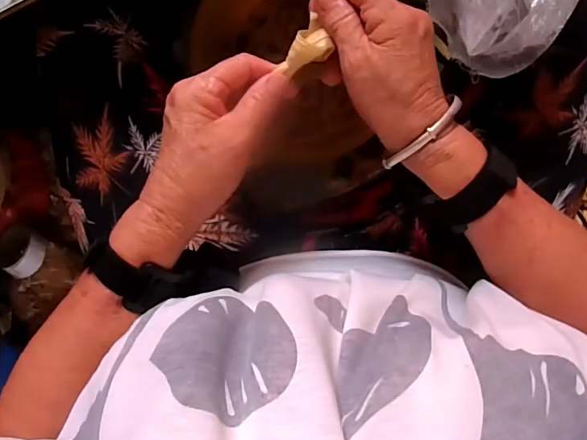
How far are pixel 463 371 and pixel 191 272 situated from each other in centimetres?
19.2

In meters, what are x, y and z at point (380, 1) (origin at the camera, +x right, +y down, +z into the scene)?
(0.054, -0.132, 0.278)

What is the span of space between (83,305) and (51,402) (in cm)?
7.0

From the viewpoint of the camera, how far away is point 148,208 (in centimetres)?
29.3

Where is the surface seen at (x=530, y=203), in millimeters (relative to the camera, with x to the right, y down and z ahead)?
(151, -8, 292)

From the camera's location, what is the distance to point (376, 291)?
30.1cm

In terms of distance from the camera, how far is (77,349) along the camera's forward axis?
28.3 centimetres

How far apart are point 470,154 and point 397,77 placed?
66mm

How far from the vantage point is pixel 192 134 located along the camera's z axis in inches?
11.50

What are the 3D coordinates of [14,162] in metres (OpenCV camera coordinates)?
(-0.468, -0.090, 0.740)

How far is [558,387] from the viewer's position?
0.194 metres

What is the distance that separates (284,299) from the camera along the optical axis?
10.83 inches

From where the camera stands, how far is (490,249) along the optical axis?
0.308m

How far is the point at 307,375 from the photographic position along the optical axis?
220 mm

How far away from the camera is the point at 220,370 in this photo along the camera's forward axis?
0.759 ft

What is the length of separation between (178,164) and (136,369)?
0.405 feet
